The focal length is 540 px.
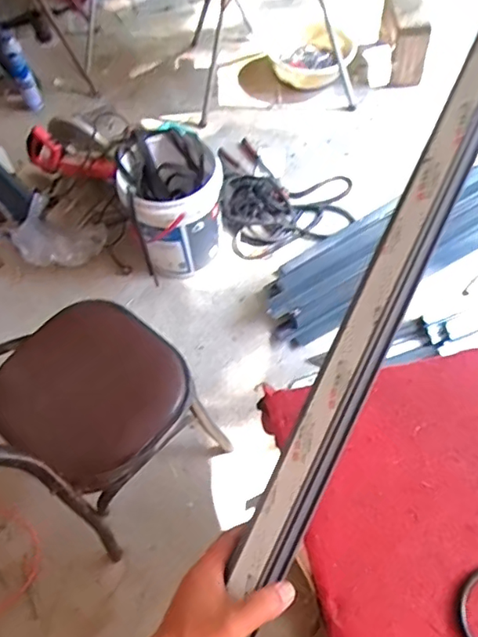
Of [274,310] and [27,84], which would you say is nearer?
[274,310]

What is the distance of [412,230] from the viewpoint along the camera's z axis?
50.8 cm

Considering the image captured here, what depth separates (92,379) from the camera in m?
1.186

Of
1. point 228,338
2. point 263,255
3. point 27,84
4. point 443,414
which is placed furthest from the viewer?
point 27,84

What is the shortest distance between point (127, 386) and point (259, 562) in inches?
29.19

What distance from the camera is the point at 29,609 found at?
1395 mm

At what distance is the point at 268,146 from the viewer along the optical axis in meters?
2.274

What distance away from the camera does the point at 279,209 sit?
2.016m

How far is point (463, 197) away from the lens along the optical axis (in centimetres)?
176.6

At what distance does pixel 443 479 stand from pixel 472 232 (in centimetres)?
141.8

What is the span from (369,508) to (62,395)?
79.0 centimetres

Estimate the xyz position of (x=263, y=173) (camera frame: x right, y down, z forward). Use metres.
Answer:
(0.097, -0.567, 2.133)

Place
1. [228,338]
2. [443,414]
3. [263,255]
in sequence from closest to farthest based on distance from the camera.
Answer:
[443,414], [228,338], [263,255]

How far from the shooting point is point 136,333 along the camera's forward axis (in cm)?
117.0

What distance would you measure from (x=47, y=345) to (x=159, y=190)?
0.814 m

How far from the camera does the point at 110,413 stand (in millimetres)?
1168

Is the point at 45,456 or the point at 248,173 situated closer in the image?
the point at 45,456

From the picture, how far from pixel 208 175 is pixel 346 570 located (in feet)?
4.504

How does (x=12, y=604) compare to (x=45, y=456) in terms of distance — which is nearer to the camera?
(x=45, y=456)

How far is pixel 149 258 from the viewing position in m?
1.783

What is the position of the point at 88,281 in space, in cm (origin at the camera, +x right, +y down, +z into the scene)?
(-52.1, -12.7, 188.0)

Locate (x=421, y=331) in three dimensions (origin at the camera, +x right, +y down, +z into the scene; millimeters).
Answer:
(570, 42, 1676)

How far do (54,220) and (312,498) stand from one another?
1.685 meters
